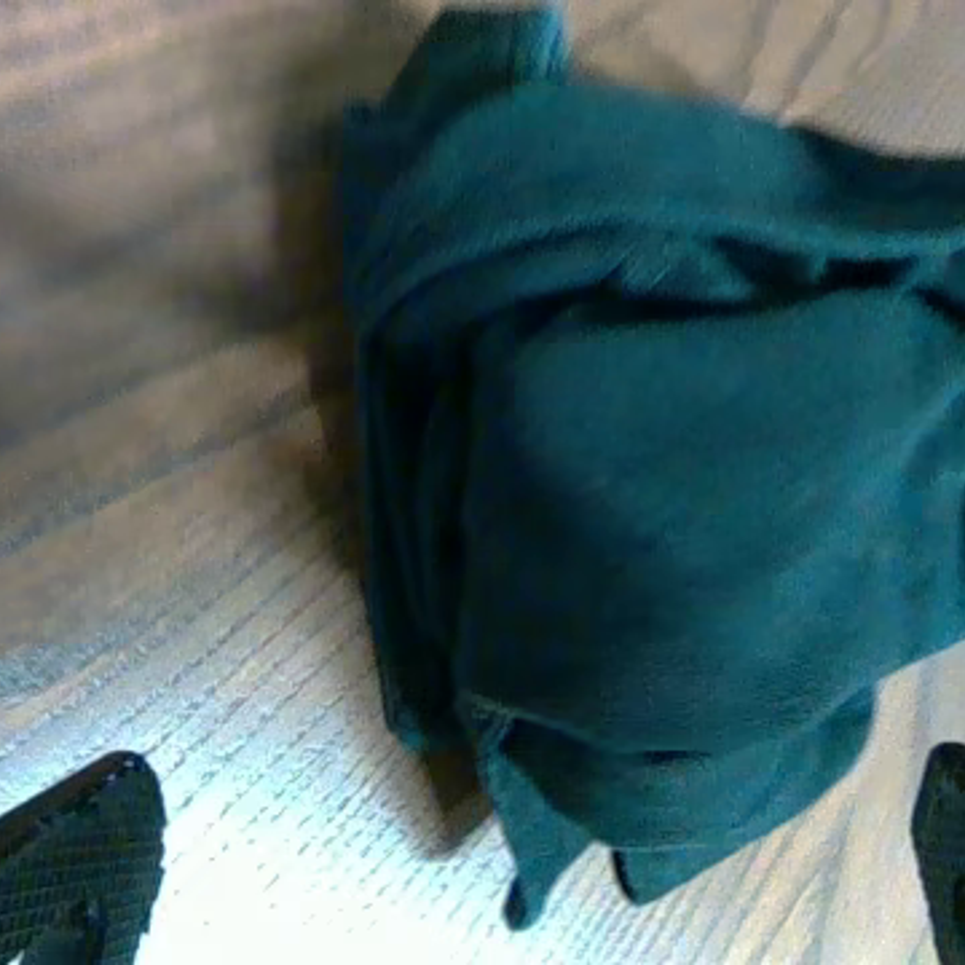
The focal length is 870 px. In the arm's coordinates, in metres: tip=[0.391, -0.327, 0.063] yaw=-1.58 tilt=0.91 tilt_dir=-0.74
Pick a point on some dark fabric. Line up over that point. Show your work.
Dark fabric: at (709, 312)
Going straight down, the gripper lands at: (245, 731)
Offset right in the picture ≈ 0.040 m
Offset up in the picture ≈ 0.066 m
Picture right, in the arm's axes = (cos(yaw), sin(yaw)) = (cos(-1.58), sin(-1.58)) = (-0.009, -1.000)
Picture up, in the arm's axes = (-sin(yaw), cos(yaw)) = (1.000, -0.009)
Move = offset right × picture right + offset up × picture up = 0.040 × (-0.009, -1.000) + 0.066 × (1.000, -0.009) = (0.066, -0.041) m
Target = tip + move = (0.391, -0.327) + (0.066, -0.041) = (0.457, -0.368) m
Distance to move = √(0.066² + (-0.041)²) = 0.078 m
Lined up before the move (within 0.02 m)? 0.078 ≥ 0.02, so no
